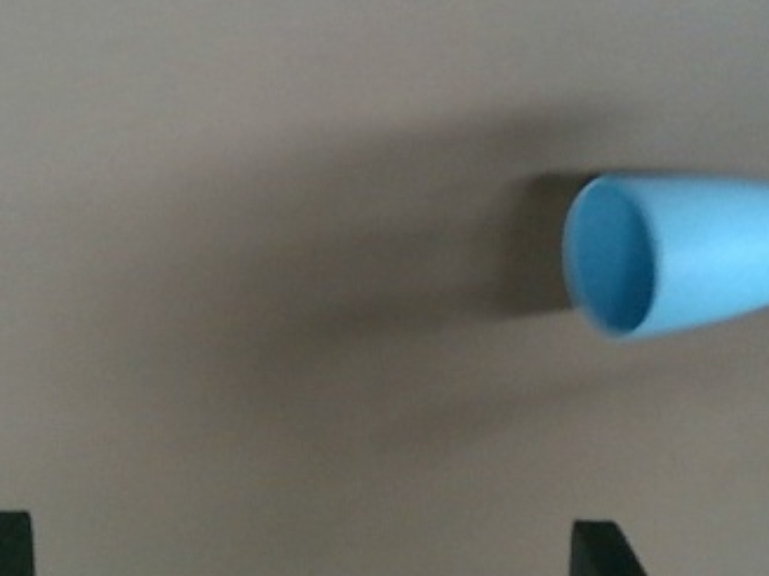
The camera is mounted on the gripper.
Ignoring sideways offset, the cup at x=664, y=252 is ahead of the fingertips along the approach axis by 240 mm.
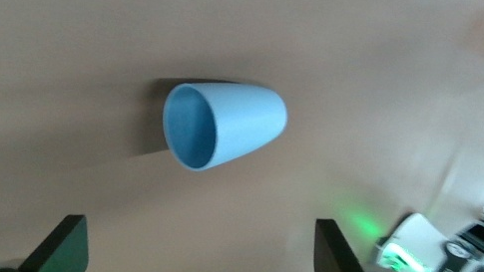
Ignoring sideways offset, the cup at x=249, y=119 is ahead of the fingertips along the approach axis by 178 mm.
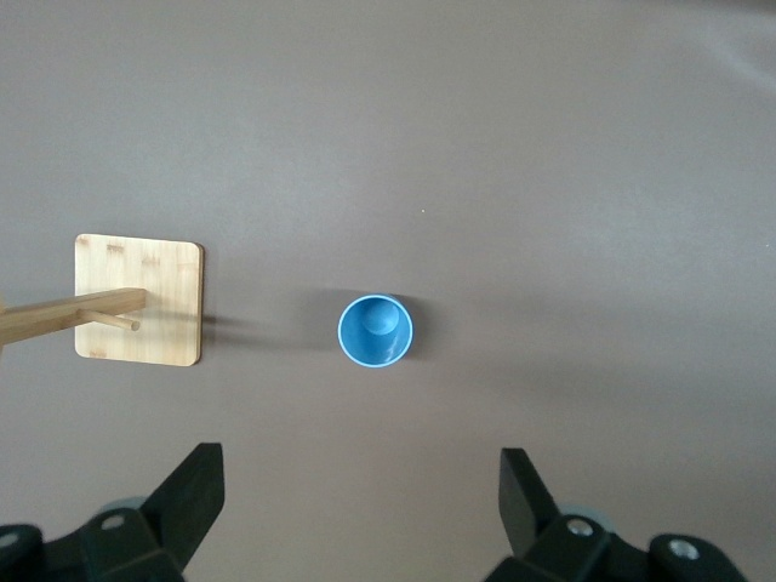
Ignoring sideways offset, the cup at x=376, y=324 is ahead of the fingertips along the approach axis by 436 mm.
